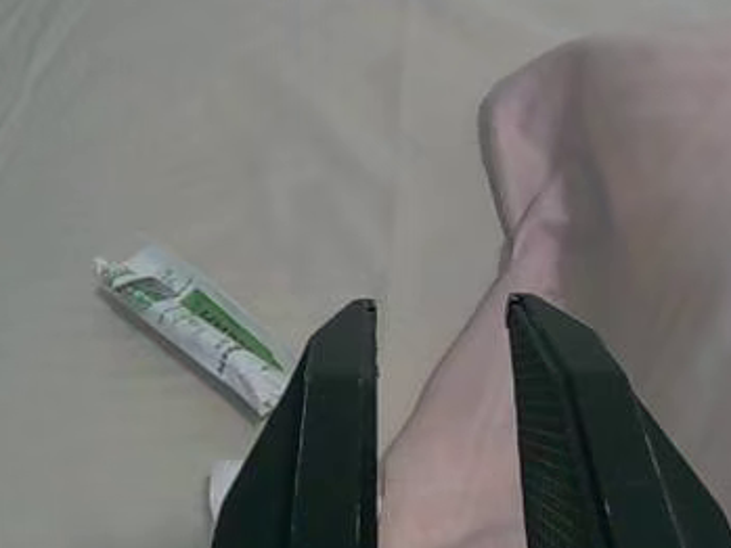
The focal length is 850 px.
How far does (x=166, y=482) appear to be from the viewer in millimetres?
351

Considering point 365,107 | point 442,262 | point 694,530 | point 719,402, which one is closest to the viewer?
point 694,530

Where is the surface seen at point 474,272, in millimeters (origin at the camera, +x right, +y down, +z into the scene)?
(52, -1, 409)

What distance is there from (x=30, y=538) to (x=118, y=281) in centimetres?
12.0

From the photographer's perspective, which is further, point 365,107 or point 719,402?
point 365,107

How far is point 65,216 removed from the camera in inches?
18.46

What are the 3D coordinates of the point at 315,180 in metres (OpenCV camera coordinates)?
(-0.027, -0.051, 0.467)

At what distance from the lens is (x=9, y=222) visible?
0.469m

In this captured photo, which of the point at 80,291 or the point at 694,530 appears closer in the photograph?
the point at 694,530

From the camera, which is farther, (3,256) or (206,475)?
(3,256)

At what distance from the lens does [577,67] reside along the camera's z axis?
1.392 feet

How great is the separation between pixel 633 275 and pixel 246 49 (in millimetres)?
342

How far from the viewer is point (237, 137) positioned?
501 mm

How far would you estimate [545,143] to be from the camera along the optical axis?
0.434 m

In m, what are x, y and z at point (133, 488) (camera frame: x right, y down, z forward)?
(-0.094, 0.087, 0.351)

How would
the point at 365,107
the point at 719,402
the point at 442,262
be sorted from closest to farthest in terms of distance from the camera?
the point at 719,402, the point at 442,262, the point at 365,107

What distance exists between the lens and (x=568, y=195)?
1.319 ft

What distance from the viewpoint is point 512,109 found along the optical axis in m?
0.460

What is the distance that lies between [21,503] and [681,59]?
32.6cm

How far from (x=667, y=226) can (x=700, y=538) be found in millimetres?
242

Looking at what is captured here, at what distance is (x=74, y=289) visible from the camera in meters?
0.429

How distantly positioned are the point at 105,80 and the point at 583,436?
533mm

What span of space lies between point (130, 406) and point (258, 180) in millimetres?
151
